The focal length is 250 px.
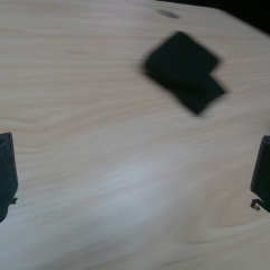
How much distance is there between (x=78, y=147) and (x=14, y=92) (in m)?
0.078

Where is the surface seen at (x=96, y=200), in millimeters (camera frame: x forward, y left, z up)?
(146, 24, -40)

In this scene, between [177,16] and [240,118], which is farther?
[177,16]

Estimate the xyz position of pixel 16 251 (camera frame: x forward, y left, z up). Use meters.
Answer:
(0.113, 0.058, -0.056)

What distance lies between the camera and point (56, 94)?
0.211m

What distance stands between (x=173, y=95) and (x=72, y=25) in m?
0.181

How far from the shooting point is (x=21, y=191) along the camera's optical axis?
135mm

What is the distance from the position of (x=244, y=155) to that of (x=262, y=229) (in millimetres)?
71

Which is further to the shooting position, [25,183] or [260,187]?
[25,183]

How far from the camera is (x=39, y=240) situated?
12.0cm

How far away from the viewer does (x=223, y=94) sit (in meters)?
0.298

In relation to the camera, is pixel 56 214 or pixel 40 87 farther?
pixel 40 87

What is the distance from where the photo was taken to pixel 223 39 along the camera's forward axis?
48.7 centimetres

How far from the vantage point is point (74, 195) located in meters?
0.145

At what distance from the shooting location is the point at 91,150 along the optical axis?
175 millimetres

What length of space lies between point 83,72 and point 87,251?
180 millimetres

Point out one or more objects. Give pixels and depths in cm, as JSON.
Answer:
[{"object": "cloth", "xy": [185, 70], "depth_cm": 28.2}]

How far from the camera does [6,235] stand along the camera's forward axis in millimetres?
116
